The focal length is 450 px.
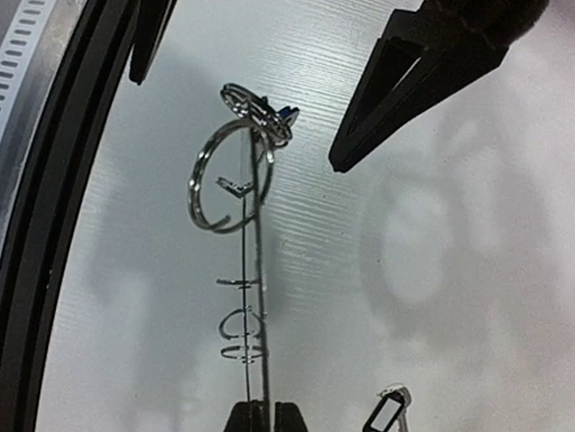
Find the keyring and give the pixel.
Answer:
(256, 309)

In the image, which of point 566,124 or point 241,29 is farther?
point 566,124

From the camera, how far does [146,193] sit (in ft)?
1.122

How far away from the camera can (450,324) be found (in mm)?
369

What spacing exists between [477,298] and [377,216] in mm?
122

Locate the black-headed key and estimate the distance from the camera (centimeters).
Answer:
(386,414), 35.3 centimeters

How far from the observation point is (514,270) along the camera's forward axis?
0.383 metres

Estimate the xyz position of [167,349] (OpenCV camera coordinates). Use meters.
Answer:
(-0.093, 0.105, 0.333)

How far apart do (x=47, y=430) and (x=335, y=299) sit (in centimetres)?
26.9

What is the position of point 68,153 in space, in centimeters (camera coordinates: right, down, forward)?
(-18.0, -5.0, 33.5)

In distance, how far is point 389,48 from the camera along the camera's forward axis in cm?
17.6

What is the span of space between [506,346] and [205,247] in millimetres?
290

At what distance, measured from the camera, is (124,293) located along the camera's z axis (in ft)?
1.090

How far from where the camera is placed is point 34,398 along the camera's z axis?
31.1 cm

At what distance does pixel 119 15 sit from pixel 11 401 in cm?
35.2

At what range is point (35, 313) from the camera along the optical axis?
1.045 ft

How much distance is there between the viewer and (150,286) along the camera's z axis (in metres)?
0.336

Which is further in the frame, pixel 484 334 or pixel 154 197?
pixel 484 334

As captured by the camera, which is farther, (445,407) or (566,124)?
(566,124)
